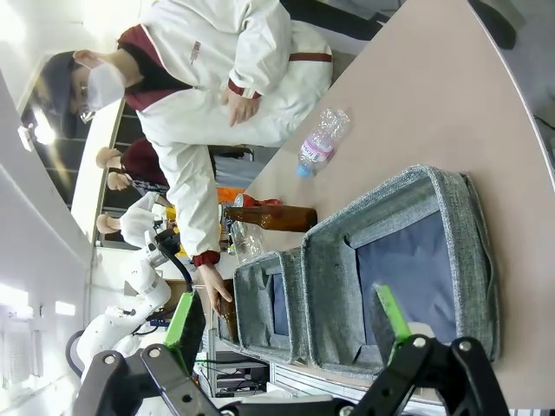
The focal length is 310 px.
### Compare the spot at (513, 97) with the spot at (41, 277): which one is closer to the camera?
the spot at (513, 97)

### Compare the spot at (362, 73) with the spot at (375, 358): which one is closer to the camera?
the spot at (375, 358)

### Compare the spot at (469, 236) with the spot at (37, 195): which one is closer to the camera?
the spot at (469, 236)

### Tell me the distance from the viewpoint to the spot at (31, 272). (in mm) Roughly is fine. Write numbers in words.
two thousand five hundred ninety-nine millimetres

### Next, the distance between the spot at (513, 97) and the spot at (362, 73). (in mm) Roughly is fine. Write numbers in words.
three hundred twenty-two millimetres

